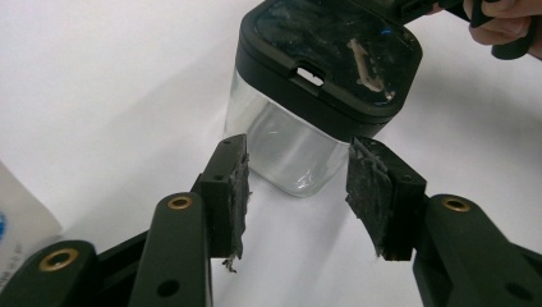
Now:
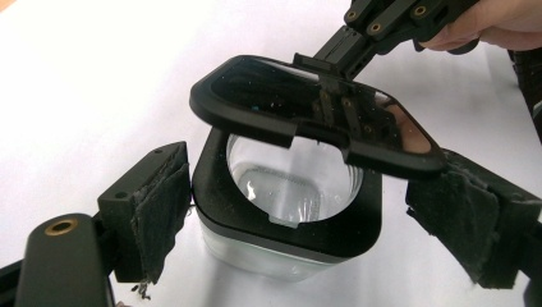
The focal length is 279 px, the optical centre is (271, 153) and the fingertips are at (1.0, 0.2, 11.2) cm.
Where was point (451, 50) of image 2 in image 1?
[498, 47]
